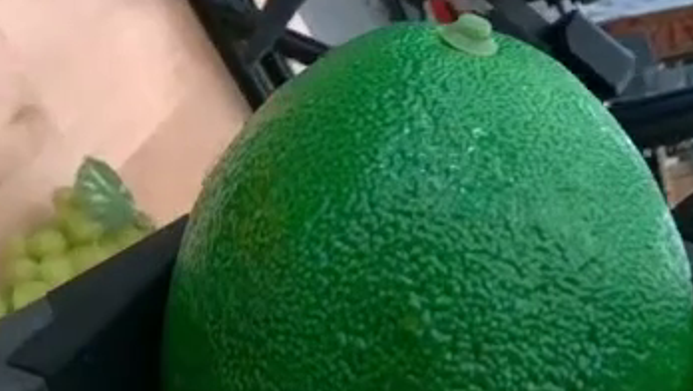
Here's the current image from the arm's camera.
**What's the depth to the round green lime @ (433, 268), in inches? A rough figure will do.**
3

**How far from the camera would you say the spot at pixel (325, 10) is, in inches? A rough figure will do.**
106

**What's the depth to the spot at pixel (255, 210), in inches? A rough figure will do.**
3

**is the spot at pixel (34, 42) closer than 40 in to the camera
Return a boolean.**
true

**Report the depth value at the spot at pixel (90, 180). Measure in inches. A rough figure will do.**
15

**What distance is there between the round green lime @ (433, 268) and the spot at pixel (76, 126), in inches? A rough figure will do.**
17

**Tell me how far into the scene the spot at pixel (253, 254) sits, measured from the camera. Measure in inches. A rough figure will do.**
3

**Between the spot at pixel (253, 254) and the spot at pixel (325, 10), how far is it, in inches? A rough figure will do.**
107

